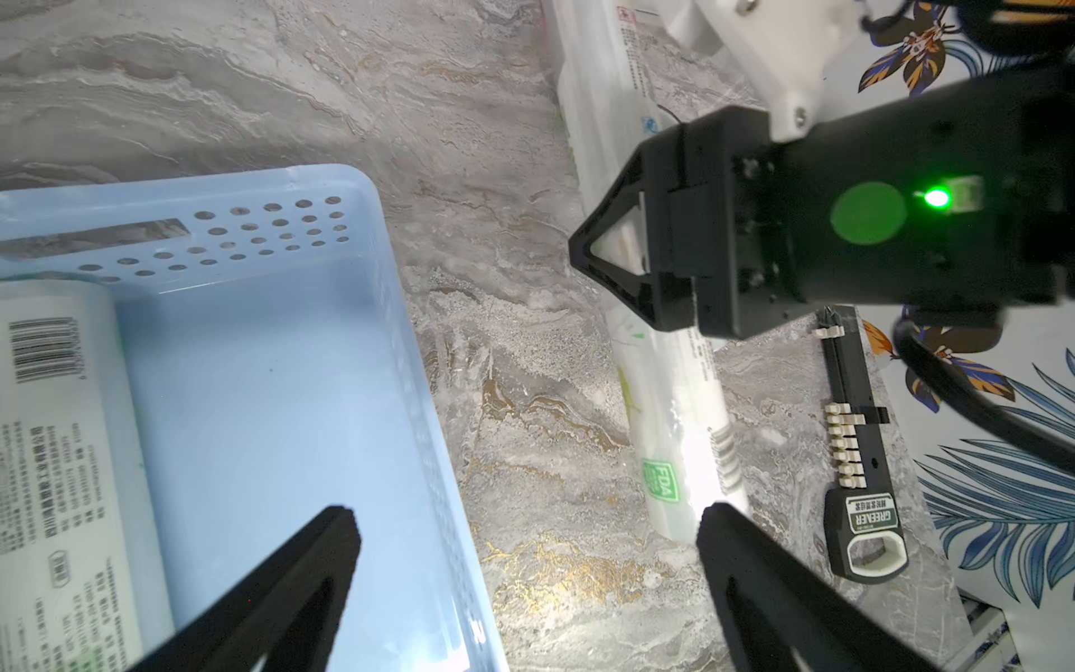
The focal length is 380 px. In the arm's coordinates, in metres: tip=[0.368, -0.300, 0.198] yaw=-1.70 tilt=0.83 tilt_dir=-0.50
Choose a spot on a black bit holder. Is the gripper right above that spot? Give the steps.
Black bit holder: pixel (860, 512)
Going straight down, the gripper lands at: (455, 484)
Offset right in the picture ~ 0.409 m
Offset up in the picture ~ -0.048 m
Picture right, in the arm's axes = (cos(yaw), sin(yaw)) = (cos(-1.70), sin(-1.70)) = (-0.129, -0.992)
Picture up, in the arm's axes = (-sin(yaw), cos(yaw)) = (0.992, -0.129)
Move = offset right * picture right + offset up * picture up = 0.409 * (-0.129, -0.992) + (-0.048) * (0.992, -0.129) = (-0.100, -0.400) m
Target = tip + move = (0.368, -0.300) + (-0.100, -0.400) = (0.268, -0.700) m
Distance to move = sqrt((-0.100)**2 + (-0.400)**2) = 0.412 m
Lined up (within 0.02 m)? 0.412 >= 0.02, so no
